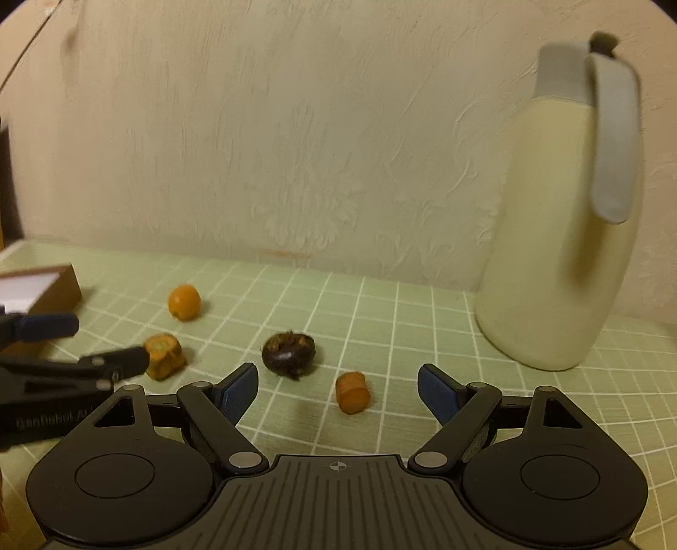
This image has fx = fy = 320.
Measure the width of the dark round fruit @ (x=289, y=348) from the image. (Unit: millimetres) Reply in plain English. The dark round fruit @ (x=289, y=348) has a width of 39 millimetres.
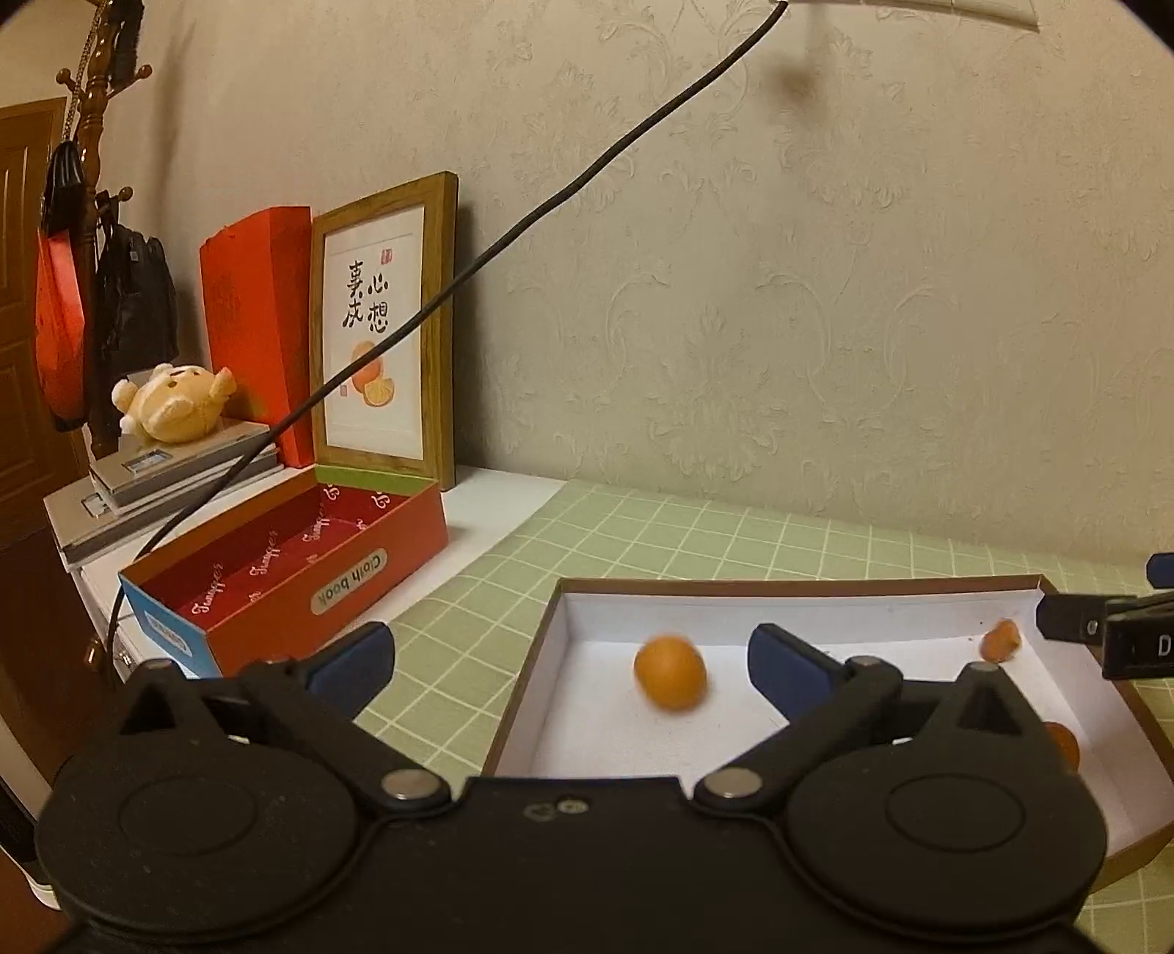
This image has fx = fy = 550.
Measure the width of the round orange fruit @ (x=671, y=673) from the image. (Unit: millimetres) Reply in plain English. The round orange fruit @ (x=671, y=673) has a width of 37 millimetres.
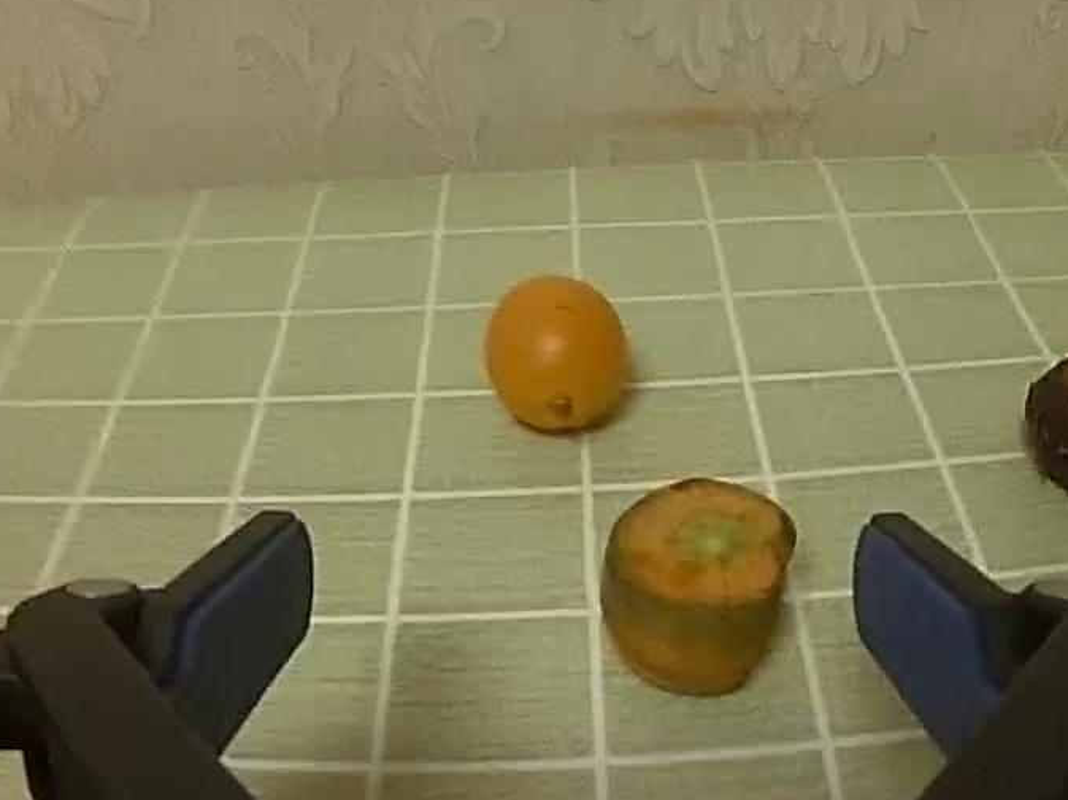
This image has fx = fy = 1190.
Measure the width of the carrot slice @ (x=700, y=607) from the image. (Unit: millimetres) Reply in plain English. The carrot slice @ (x=700, y=607) has a width of 31 millimetres.
